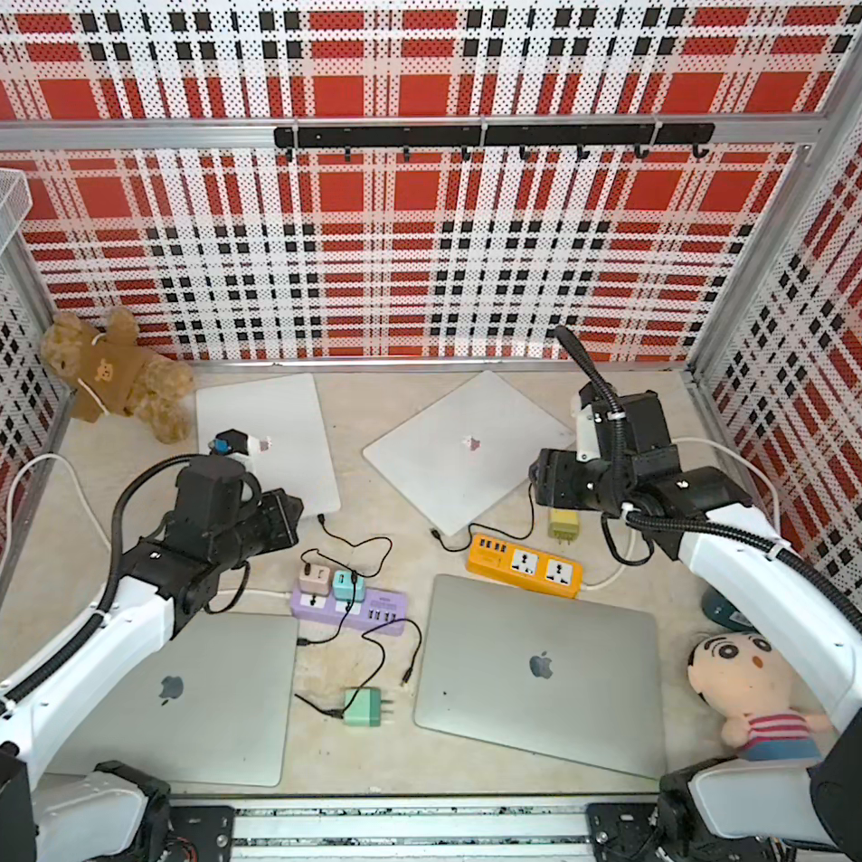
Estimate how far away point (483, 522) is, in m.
1.023
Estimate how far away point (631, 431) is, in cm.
62.8
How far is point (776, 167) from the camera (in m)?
0.977
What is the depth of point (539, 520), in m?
1.011
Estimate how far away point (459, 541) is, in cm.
100.4
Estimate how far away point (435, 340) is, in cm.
127.6
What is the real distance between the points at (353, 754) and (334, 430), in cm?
51.6
